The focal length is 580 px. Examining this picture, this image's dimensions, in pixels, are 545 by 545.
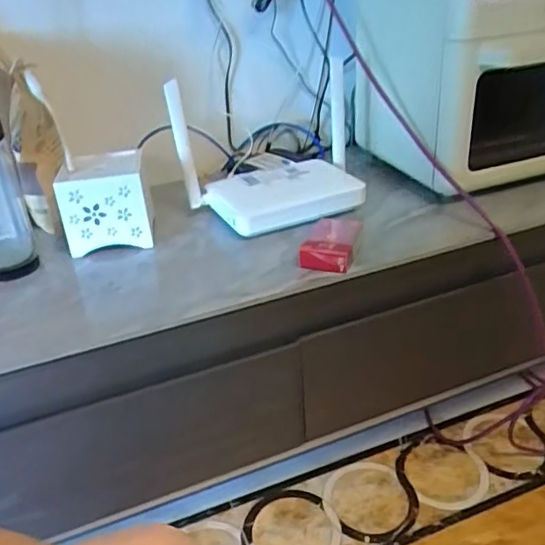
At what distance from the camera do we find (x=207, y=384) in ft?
2.171

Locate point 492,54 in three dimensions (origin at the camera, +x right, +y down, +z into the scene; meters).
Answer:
(0.251, -0.248, 0.657)

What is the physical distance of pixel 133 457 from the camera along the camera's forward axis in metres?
0.665

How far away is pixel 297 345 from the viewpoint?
2.238ft

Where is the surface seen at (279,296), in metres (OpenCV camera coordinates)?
(0.008, 0.027, 0.641)

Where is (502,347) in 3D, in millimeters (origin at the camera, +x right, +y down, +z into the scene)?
(337, 110, 843)

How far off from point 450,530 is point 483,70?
0.638 m

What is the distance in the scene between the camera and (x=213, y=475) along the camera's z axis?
2.317 ft

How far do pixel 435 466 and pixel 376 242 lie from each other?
43.1cm

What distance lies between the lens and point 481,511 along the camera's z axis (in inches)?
34.35

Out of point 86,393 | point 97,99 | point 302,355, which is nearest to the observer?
point 86,393

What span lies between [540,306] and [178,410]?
533 mm

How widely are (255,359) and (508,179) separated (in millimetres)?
437

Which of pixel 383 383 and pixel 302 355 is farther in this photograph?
pixel 383 383

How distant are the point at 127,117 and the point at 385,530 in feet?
2.390

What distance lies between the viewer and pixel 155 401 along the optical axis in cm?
65.4

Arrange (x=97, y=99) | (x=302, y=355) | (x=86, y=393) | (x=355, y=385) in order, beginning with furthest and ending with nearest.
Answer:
(x=97, y=99)
(x=355, y=385)
(x=302, y=355)
(x=86, y=393)

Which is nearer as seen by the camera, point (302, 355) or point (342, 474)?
point (302, 355)

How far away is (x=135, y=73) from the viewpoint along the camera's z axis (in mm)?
830

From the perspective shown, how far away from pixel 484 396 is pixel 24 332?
2.618ft

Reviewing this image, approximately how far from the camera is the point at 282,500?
35.55 inches

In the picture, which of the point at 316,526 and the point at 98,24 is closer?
the point at 98,24

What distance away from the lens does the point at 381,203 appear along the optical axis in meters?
0.801
